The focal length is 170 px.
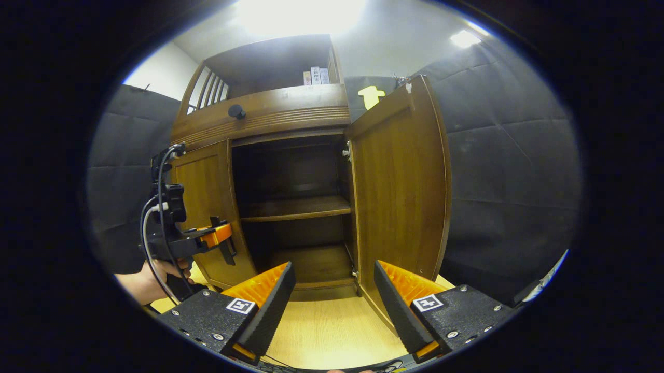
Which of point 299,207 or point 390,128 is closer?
point 390,128

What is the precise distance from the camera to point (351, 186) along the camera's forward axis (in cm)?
38.5

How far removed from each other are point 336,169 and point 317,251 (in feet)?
1.36

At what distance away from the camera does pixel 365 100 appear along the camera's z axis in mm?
949

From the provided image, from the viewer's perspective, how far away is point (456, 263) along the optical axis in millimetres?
600

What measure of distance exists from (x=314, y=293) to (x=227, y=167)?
535mm

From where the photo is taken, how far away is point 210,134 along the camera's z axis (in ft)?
1.03

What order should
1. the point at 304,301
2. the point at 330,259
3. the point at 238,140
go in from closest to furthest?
the point at 238,140
the point at 304,301
the point at 330,259

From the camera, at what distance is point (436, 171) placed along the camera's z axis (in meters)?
0.12

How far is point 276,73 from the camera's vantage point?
1.892ft

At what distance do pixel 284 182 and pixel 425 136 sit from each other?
650 mm

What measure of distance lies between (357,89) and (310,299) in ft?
4.37

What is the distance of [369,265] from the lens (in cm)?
32.3

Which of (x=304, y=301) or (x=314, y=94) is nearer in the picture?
(x=314, y=94)

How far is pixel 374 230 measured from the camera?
0.921ft

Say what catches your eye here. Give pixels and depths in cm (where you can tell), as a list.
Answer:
- shelf [295,207]
- shoe cabinet [270,122]: 33.2 cm

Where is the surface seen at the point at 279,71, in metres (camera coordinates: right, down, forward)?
(-0.254, -0.647, 0.565)

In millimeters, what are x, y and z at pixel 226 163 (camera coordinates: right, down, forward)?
(-242, -69, 317)
